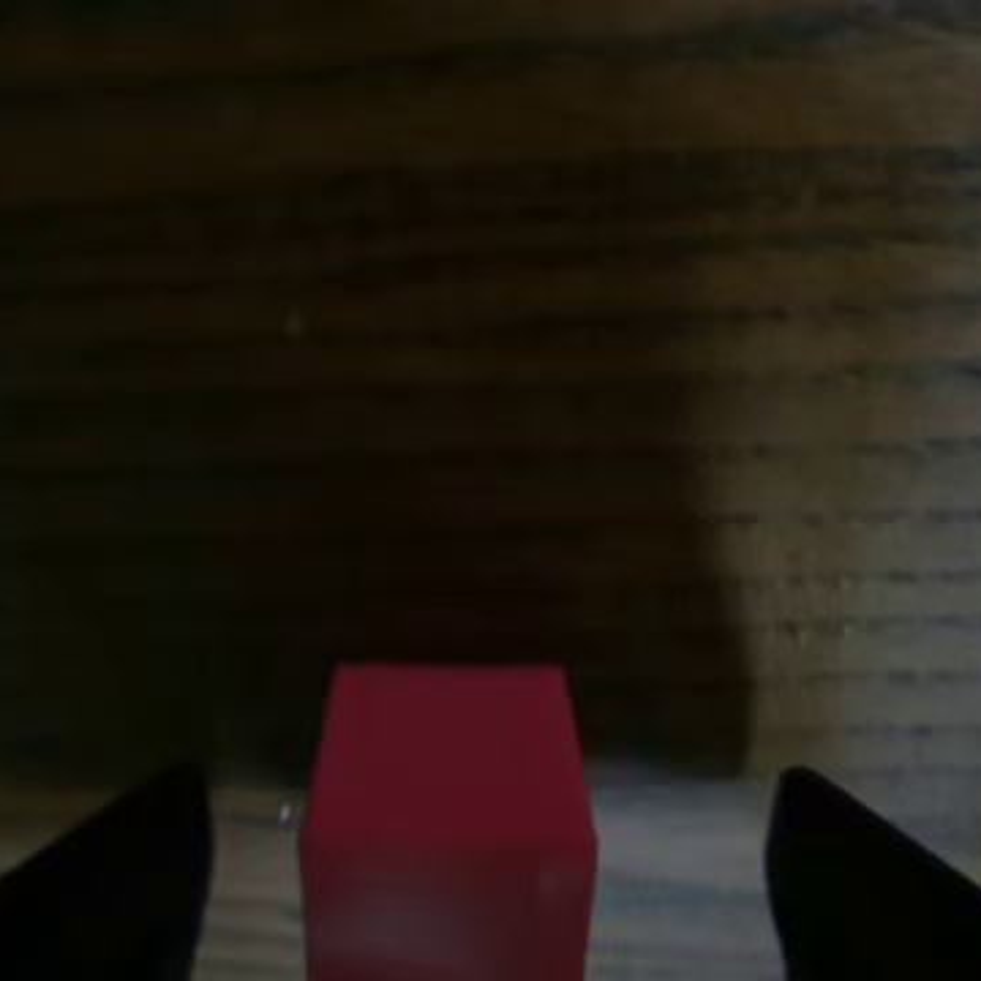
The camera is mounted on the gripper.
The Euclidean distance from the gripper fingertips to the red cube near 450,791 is 0.021 m.
